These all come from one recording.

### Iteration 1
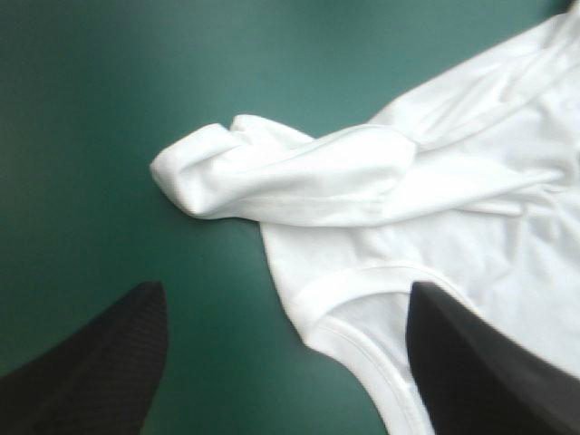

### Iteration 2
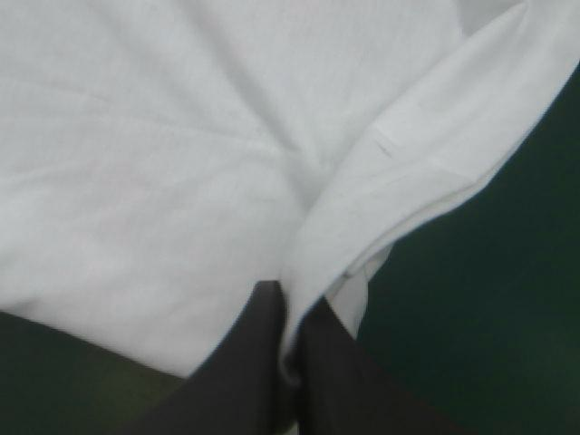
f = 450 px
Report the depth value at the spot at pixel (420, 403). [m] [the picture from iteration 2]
0.066 m.
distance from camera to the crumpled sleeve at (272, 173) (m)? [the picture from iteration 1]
0.317 m.
